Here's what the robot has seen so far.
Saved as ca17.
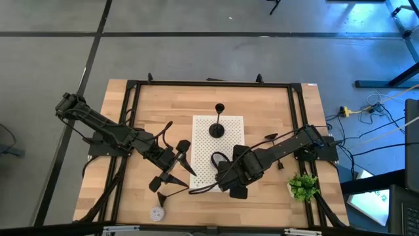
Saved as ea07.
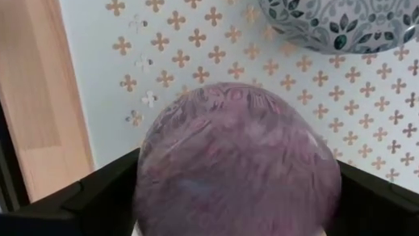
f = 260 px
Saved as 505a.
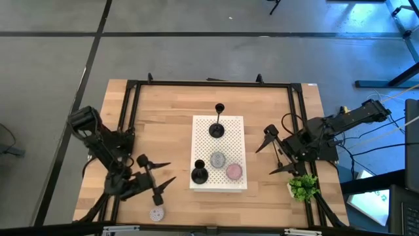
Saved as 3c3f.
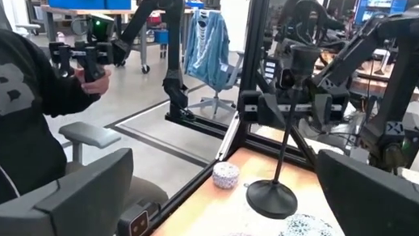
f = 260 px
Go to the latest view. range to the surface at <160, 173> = 78 inches.
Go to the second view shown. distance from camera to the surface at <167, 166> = 3 inches.
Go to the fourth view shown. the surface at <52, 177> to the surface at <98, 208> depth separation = 26 inches.
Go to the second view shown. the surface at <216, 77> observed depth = 4 inches.
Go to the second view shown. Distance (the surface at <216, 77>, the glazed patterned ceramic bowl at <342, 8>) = 2 inches.
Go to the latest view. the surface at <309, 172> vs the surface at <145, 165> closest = The surface at <309, 172>.
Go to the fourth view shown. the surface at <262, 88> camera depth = 28 inches.
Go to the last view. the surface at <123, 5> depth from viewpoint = 136 inches.
